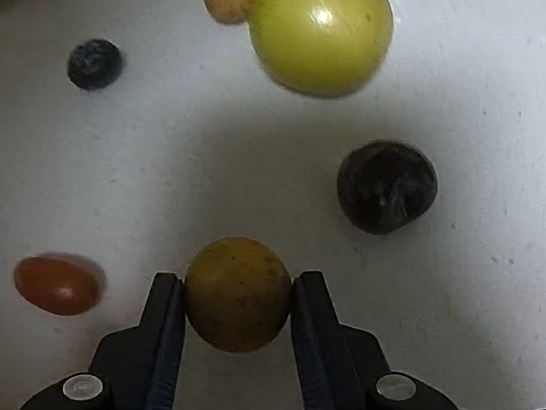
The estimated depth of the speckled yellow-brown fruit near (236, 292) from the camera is 0.111 metres.
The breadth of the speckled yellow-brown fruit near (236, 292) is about 0.024 metres.
